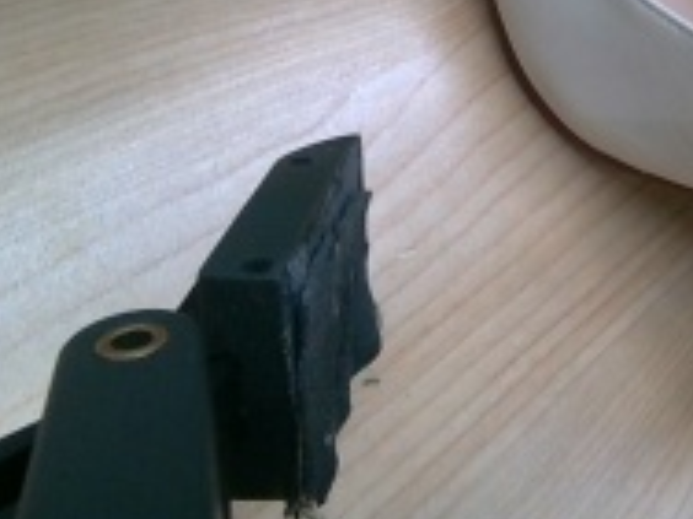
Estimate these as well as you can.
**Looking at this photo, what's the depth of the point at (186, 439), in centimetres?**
6.3 cm

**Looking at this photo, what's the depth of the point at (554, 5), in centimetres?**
16.9 cm

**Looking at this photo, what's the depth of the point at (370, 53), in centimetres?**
17.8 cm

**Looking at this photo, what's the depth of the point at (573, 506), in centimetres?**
16.5 cm

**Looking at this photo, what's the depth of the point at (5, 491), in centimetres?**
7.4 cm

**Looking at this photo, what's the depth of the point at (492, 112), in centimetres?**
18.4 cm

